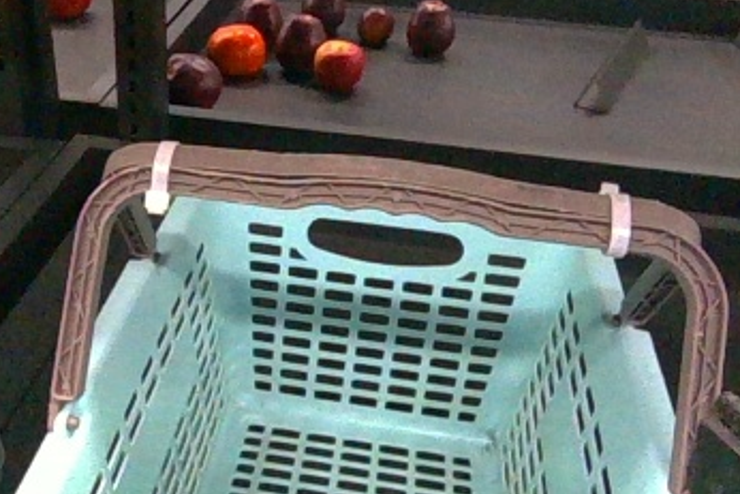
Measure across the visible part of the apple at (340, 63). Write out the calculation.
Real span ≈ 7.5 cm
Opposite edges: (340, 41), (340, 95)
Span in pixels = 95 − 41 = 54 px
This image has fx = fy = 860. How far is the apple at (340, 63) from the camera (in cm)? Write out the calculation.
Distance from the camera = focal length × real span / span in pixels = 860 × 7.5 / 54 = 119.4 cm
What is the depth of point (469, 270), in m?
0.575
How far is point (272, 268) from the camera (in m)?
0.605
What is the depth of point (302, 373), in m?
0.648
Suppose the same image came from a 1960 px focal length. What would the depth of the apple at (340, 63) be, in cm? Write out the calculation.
Distance from the camera = focal length × real span / span in pixels = 1960 × 7.5 / 54 = 272.2 cm
